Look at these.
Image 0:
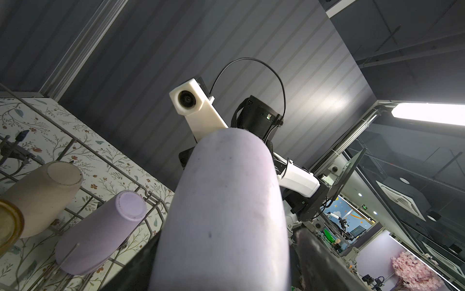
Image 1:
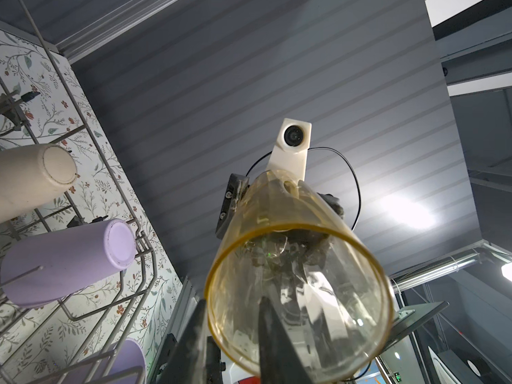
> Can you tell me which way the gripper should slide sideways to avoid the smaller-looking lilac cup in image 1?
Right
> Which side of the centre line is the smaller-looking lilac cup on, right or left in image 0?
Left
